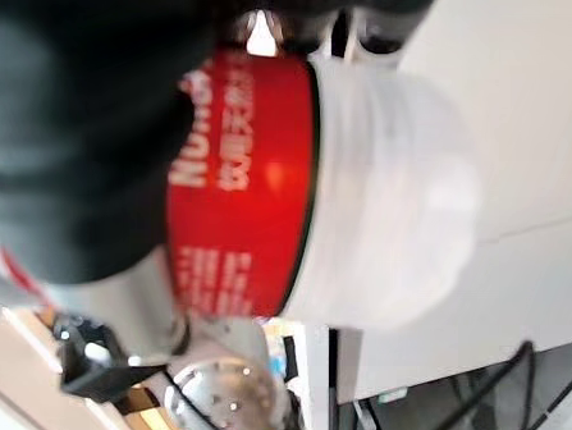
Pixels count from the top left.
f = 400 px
**Camera distance of point 389,45?
1: 6 cm
2: 13 cm**
2: 13 cm

**What is the direct line distance between point 534,230 and point 374,71?
1: 39 cm
2: 67 cm
3: 115 cm**
2: 67 cm

**In this picture, how far from the camera is point 55,301?
1: 4 cm
2: 5 cm
3: 8 cm**
3: 8 cm

**What is the depth value of point 388,39?
1: 13 cm
2: 26 cm**
1: 13 cm

**please estimate depth for point 534,230
1: 67 cm
2: 37 cm**
1: 67 cm

**Quick one: point 374,71 or point 91,236, which is farther out from the camera?
1: point 91,236
2: point 374,71**
2: point 374,71

**How far does point 55,301 sit from point 369,46?
1: 25 cm
2: 12 cm**
2: 12 cm

**What's the camera's distance to point 369,46?
1: 4 cm
2: 14 cm
3: 9 cm
4: 6 cm**
2: 14 cm

